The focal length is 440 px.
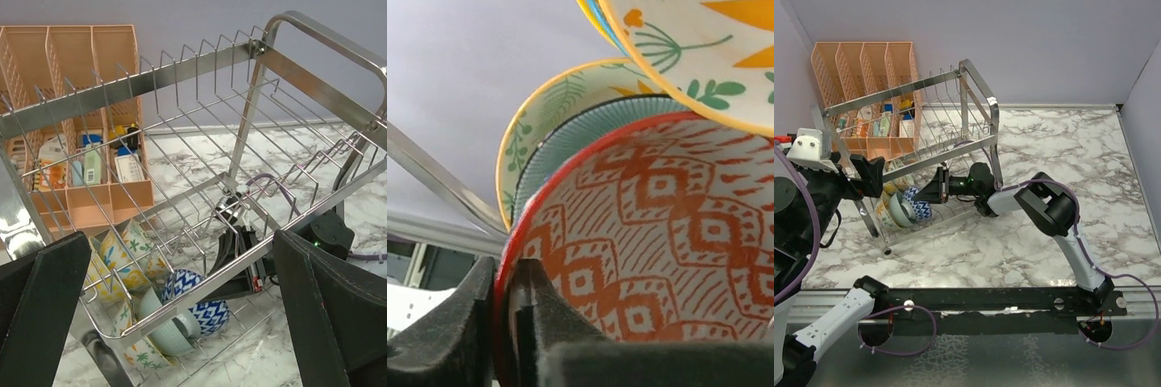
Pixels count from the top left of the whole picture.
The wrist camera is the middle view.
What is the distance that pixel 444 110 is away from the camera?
1.889ft

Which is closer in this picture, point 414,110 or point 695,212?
point 695,212

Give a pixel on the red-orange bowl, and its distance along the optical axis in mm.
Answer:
(672, 243), 176 mm

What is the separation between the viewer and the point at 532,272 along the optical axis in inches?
4.81

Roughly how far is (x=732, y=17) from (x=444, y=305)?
127 millimetres

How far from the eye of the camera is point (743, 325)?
180 mm

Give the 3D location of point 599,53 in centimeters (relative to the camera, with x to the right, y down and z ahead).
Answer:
(2.0, -15.9, 51.2)

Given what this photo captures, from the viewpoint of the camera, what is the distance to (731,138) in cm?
15.4

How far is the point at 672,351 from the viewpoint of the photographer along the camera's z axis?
0.114ft

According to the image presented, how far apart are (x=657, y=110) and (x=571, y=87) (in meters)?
0.057

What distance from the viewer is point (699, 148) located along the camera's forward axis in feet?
0.518

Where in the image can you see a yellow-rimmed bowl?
[543,125]

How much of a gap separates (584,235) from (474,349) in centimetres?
8.6

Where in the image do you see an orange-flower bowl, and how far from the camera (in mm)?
(750, 31), 150 mm

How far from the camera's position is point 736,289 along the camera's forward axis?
0.181 meters

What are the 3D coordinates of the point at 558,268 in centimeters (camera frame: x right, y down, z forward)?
(-0.8, 2.7, 15.6)

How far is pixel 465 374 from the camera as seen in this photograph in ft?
0.213

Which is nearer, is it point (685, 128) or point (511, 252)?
point (511, 252)

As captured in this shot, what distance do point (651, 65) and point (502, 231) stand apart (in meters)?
0.179

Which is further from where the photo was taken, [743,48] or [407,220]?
[407,220]
